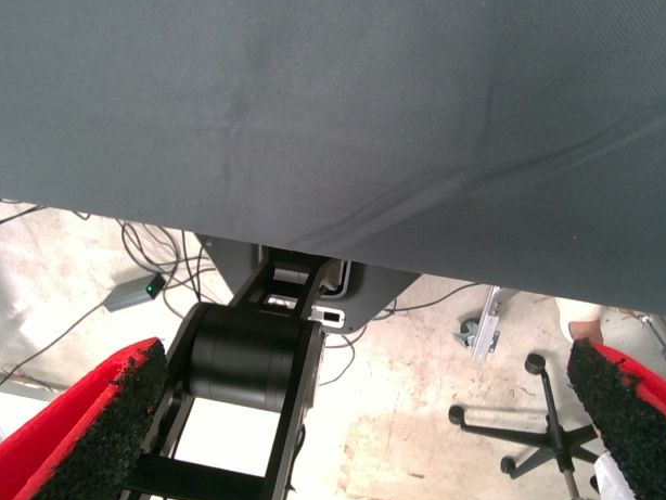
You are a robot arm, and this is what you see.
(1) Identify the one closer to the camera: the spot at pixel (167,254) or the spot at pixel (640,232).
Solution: The spot at pixel (640,232) is closer to the camera.
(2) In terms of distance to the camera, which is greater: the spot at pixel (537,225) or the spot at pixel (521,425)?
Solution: The spot at pixel (521,425), I'd say.
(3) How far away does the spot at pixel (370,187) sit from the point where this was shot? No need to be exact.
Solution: I'd say 21cm.
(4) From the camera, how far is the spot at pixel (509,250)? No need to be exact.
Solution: 22cm.
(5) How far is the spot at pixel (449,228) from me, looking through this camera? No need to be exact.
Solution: The depth is 21cm.
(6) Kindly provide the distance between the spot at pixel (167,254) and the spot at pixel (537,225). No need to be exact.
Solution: My estimate is 143cm.
